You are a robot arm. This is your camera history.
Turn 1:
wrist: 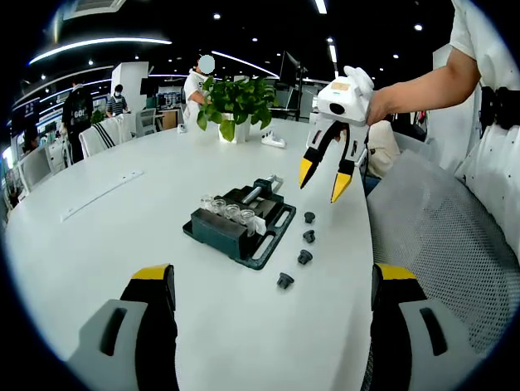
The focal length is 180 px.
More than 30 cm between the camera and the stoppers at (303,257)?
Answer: nope
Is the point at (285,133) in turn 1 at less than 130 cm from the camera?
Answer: yep
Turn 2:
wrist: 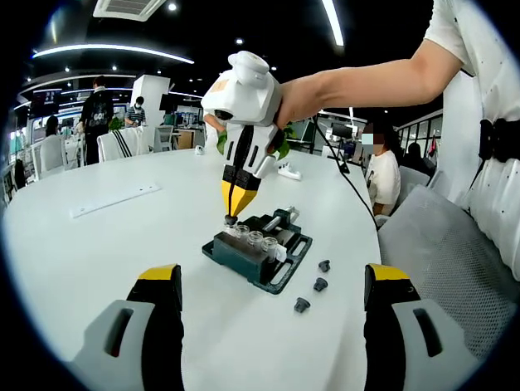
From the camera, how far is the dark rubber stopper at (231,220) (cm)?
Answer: 24.6 cm
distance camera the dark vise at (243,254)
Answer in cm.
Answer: 21.3 cm
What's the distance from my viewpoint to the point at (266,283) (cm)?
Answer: 21.2 cm
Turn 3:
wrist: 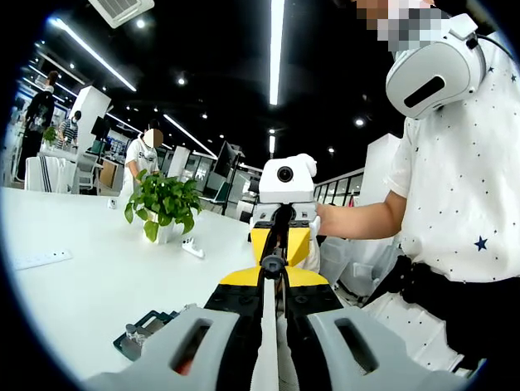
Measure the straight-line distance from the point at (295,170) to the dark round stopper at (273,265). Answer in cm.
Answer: 15.5 cm
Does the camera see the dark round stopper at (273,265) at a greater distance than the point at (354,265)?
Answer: nope
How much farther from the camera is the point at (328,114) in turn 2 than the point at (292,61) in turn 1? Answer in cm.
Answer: 349.7 cm
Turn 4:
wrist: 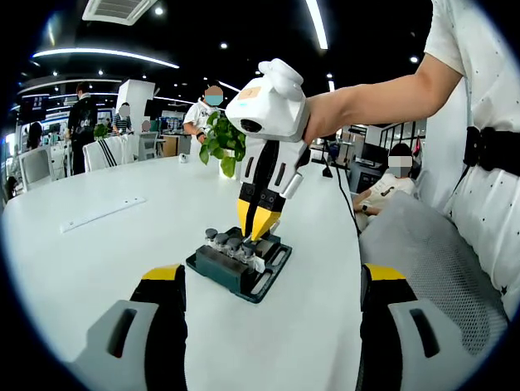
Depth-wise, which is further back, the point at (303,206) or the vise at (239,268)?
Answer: the point at (303,206)
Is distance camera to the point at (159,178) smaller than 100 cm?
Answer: yep
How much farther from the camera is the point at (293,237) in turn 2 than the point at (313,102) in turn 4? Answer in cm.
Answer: 10.2 cm
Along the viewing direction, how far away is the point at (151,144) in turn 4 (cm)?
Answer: 261.0 cm
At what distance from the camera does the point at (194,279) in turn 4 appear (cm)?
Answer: 23.1 cm
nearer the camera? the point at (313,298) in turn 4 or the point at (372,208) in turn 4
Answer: the point at (313,298) in turn 4
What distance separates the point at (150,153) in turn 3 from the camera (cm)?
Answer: 136.6 cm
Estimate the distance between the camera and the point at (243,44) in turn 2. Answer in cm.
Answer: 258.0 cm
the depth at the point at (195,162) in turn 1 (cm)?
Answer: 51.8 cm
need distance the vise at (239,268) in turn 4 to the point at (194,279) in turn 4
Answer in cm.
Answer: 8.2 cm
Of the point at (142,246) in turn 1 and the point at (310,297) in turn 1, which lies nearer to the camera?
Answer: the point at (310,297) in turn 1
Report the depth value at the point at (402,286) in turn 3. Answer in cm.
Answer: 14.0 cm
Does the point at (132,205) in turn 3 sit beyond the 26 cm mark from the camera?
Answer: yep
